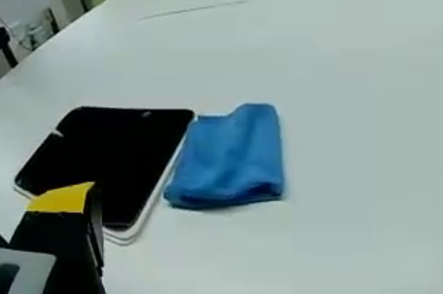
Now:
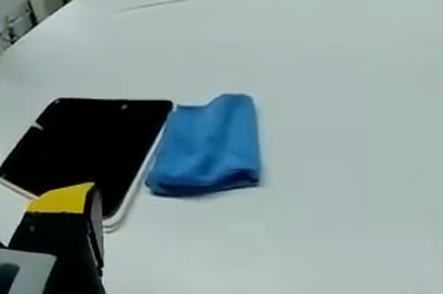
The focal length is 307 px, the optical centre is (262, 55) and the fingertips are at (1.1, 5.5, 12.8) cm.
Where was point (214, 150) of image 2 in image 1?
[236, 162]
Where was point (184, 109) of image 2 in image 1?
[205, 120]
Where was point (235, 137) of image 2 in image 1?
[257, 149]
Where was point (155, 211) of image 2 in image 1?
[173, 224]
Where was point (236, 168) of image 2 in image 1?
[258, 181]
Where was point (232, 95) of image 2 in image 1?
[254, 105]
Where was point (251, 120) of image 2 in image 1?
[274, 131]
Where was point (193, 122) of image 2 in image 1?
[213, 134]
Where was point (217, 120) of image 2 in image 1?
[239, 131]
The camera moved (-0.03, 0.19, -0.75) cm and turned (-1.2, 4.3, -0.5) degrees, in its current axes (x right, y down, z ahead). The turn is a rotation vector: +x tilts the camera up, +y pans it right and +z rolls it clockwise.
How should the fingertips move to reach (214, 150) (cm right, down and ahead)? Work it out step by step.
Same point in image 1: (236, 162)
Lens distortion: small
With the camera's turn undone = (236, 162) rotated by (1.2, -4.3, 0.5) degrees = (212, 155)
Shift in y = 155 − 150 = 5 px, too small to triangulate
Depth ≈ 24.5 cm
Right of the camera ≈ -4.0 cm
Down from the camera ≈ 8.0 cm
From the fingertips = (right, down, depth) − fingertips = (-4.0, 8.0, 24.5) − (1.1, 5.5, 12.8) = (-5.1, 2.5, 11.7) cm
Would the fingertips close on that exact spot? no
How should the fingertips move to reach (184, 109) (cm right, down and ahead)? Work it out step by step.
Same point in image 1: (205, 120)
Lens distortion: small
With the camera's turn undone = (205, 120) rotated by (1.2, -4.3, 0.5) degrees = (181, 114)
Shift in y = 114 − 109 = 5 px, too small to triangulate
Depth ≈ 30.2 cm
Right of the camera ≈ -8.0 cm
Down from the camera ≈ 5.6 cm
From the fingertips = (right, down, depth) − fingertips = (-8.0, 5.6, 30.2) − (1.1, 5.5, 12.8) = (-9.1, 0.1, 17.4) cm
Would the fingertips close on that exact spot? no
